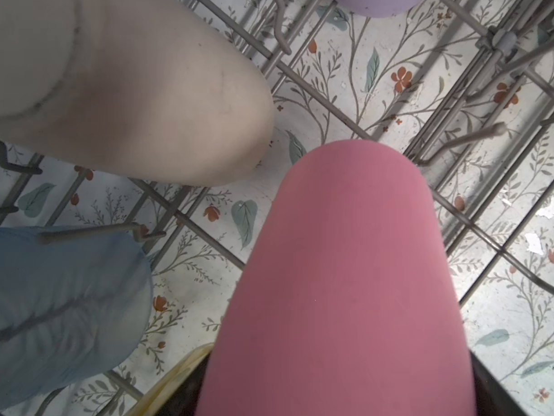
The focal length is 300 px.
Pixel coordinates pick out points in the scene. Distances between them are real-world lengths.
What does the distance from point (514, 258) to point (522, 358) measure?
2.82 inches

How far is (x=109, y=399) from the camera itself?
278mm

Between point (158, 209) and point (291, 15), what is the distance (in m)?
0.17

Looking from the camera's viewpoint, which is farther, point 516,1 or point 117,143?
point 516,1

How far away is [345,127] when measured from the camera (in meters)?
0.21

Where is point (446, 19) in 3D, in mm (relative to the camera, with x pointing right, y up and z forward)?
(119, 124, 189)

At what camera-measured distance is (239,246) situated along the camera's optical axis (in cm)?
24.2

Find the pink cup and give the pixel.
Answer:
(335, 295)

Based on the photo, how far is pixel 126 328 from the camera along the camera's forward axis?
0.19 m

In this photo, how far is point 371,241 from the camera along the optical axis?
3.08 inches

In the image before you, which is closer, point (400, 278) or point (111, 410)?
point (400, 278)

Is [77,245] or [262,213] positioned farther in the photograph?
[262,213]

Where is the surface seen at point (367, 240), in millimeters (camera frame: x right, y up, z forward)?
(25, -8, 78)

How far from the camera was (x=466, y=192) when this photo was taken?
0.20 meters

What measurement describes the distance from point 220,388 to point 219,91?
9.7cm

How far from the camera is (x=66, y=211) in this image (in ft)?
0.88

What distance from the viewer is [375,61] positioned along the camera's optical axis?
0.669 feet

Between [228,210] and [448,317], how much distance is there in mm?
188
